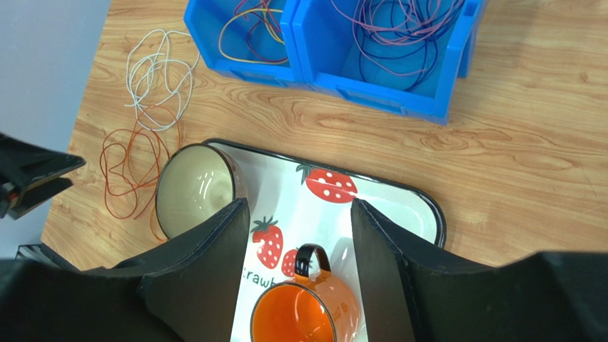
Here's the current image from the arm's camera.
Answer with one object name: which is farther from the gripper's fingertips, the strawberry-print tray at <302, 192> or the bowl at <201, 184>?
bowl
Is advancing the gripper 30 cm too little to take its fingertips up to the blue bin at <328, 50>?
No.
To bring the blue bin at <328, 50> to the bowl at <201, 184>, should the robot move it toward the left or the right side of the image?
left
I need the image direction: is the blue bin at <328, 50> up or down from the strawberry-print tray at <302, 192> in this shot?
up
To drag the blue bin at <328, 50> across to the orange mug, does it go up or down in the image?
down
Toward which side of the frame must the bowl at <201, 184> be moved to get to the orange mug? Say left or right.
right
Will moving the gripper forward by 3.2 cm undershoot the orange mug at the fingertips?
No.
